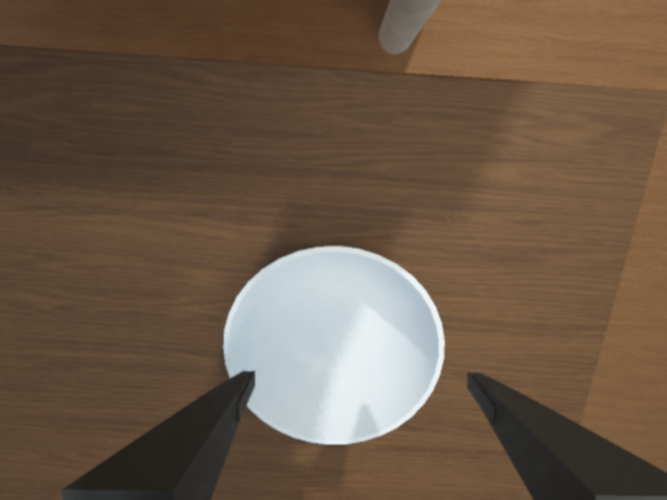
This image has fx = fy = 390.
(1) Is it more than 70 cm from the camera to the spot at (440, 13)? Write 1 for yes and 0 for no.
Solution: 1
(2) What's the distance to the bowl near (335, 344) from the camera position? Answer in a sentence.
Solution: The bowl near (335, 344) lies at roughly 29.9 cm from the camera.
(3) Work out how far the spot at (90, 320) is from the bowl near (335, 344). Answer in a sentence.
Solution: The spot at (90, 320) and the bowl near (335, 344) are 19.0 cm apart.
(4) Who is nearer to the camera, the spot at (270, 440) or the spot at (566, 207)? Answer in a sentence.
Solution: When the spot at (270, 440) and the spot at (566, 207) are compared by distance to the camera, the closer is the spot at (566, 207).
(5) What's the distance from my viewpoint to the spot at (102, 283)? Answer in a sentence.
Solution: The spot at (102, 283) is at a depth of 29.2 cm.
(6) How far apart are the spot at (499, 253) and the spot at (330, 315) in real space, point to point? Answer in a sentence.
Solution: In the real scene, the spot at (499, 253) and the spot at (330, 315) are separated by 13.2 cm, point to point.
